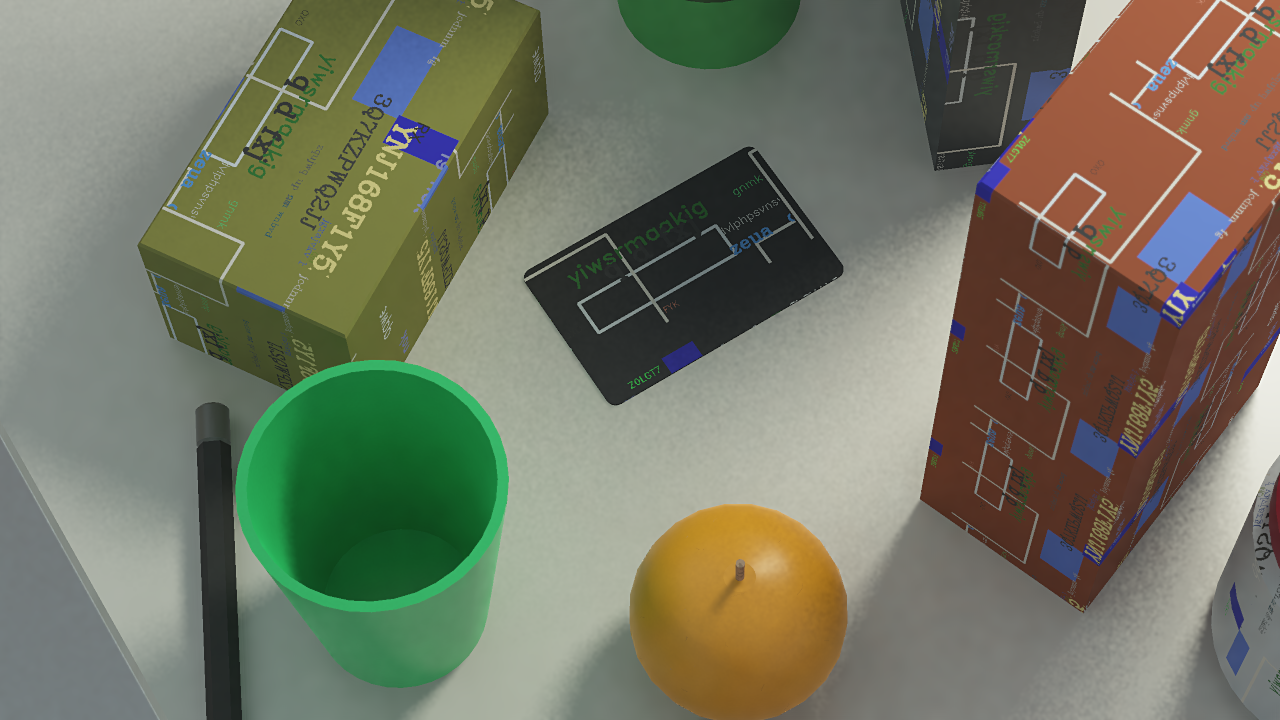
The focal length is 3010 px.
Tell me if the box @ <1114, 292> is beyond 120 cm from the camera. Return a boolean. false
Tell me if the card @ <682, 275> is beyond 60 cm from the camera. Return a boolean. true
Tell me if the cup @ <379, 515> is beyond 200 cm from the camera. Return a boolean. false
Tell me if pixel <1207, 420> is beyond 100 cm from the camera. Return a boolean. false
